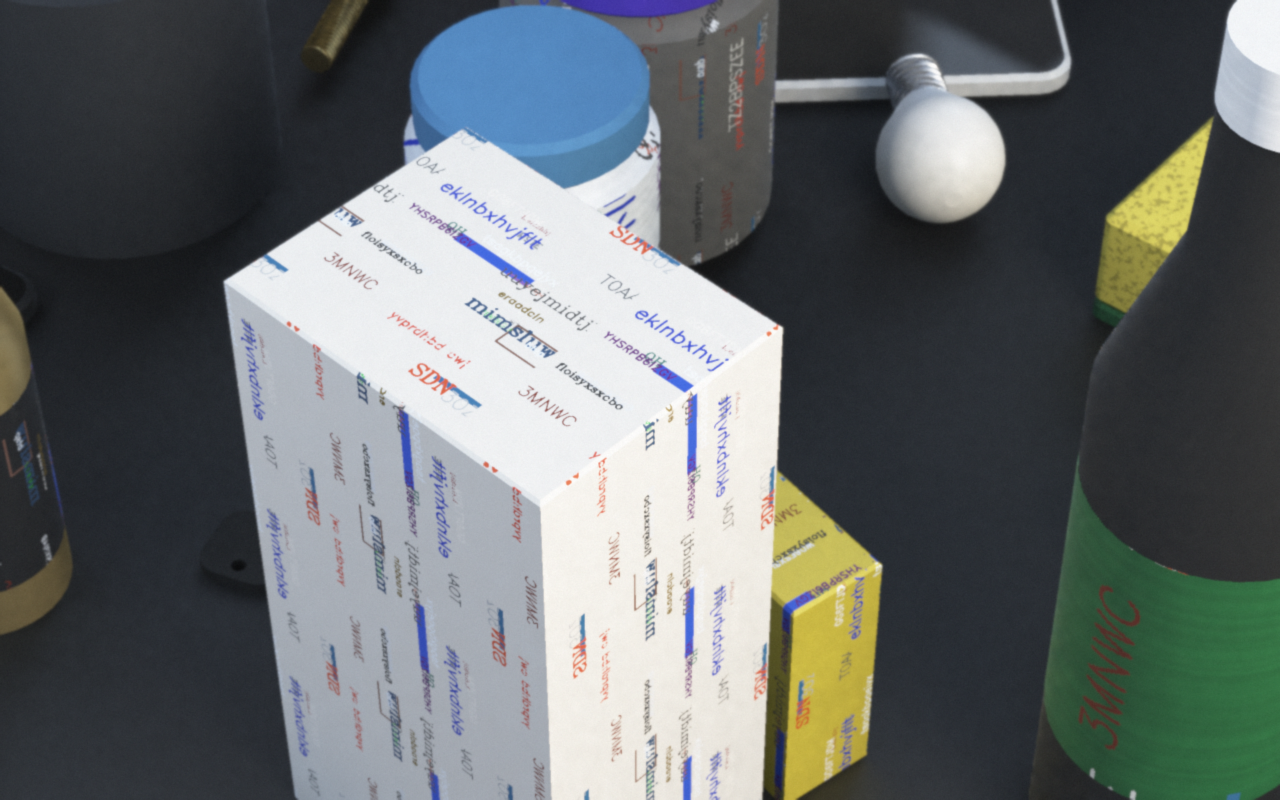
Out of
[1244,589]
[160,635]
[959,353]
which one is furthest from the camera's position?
[959,353]

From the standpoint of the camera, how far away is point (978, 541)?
0.752 metres

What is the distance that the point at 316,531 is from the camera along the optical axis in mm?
607

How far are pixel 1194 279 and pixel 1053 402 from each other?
8.97 inches

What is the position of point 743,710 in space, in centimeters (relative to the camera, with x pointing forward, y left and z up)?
(64.1, -2.3, -6.8)

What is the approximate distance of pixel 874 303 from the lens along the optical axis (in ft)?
2.678

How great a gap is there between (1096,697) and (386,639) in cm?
15.3

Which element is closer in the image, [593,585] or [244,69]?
[593,585]

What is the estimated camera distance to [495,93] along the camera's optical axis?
70.4 cm

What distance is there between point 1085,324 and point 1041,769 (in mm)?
177

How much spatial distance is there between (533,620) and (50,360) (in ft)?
0.936

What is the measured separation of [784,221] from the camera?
84.1 cm

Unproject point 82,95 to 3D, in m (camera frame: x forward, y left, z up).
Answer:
(0.789, 0.151, 0.082)

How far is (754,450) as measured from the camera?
22.99 inches

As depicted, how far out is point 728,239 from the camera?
82.1 cm

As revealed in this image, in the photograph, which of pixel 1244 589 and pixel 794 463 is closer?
pixel 1244 589

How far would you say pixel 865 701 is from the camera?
686mm
